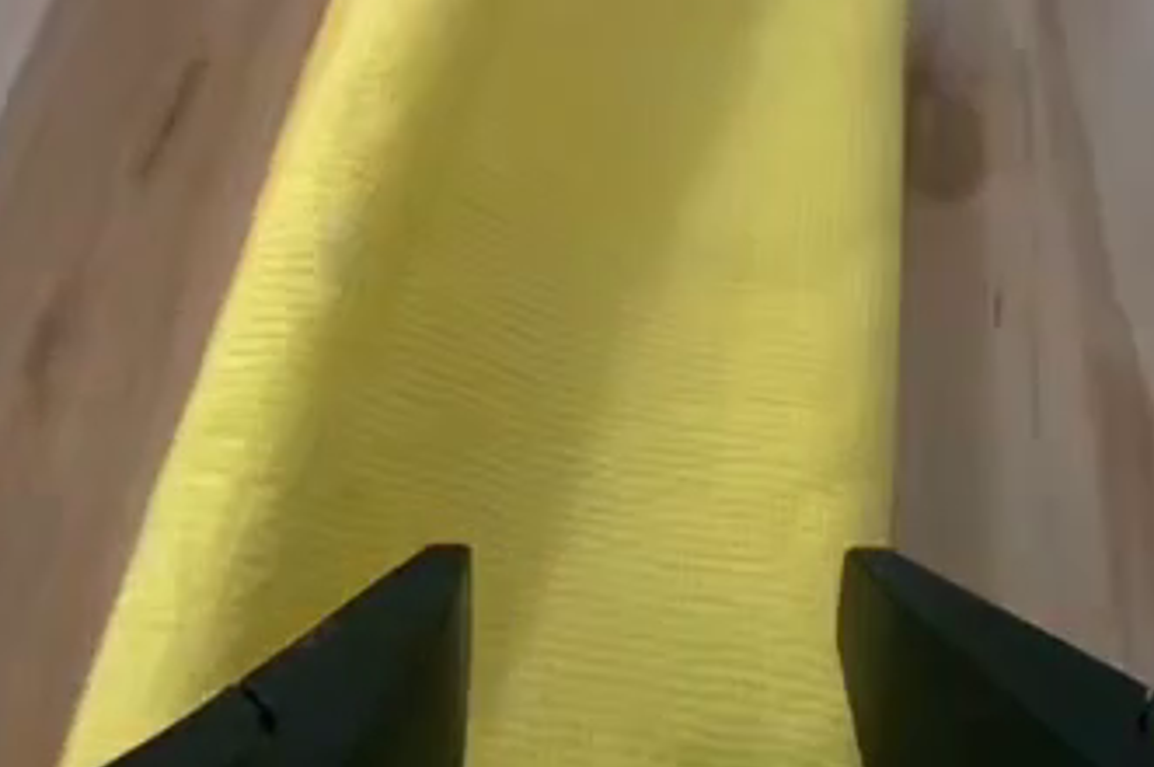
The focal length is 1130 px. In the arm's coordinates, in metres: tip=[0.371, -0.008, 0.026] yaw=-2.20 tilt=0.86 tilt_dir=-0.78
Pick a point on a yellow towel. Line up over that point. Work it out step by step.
Yellow towel: pixel (545, 367)
Spot straight below the gripper: (624, 672)
Gap right in the image ≈ -0.010 m
Gap up in the image ≈ 0.038 m
Image right, in the arm's axes = (cos(yaw), sin(yaw)) = (cos(-2.20), sin(-2.20)) = (-0.589, -0.808)
Image up, in the arm's axes = (-sin(yaw), cos(yaw)) = (0.808, -0.589)
Move = gap right × image right + gap up × image up = -0.010 × (-0.589, -0.808) + 0.038 × (0.808, -0.589) = (0.037, -0.014) m
Target = tip + move = (0.371, -0.008) + (0.037, -0.014) = (0.408, -0.022) m
Length of the move = √(0.037² + (-0.014)²) = 0.040 m
Lined up already (within 0.02 m)? 0.040 ≥ 0.02, so no
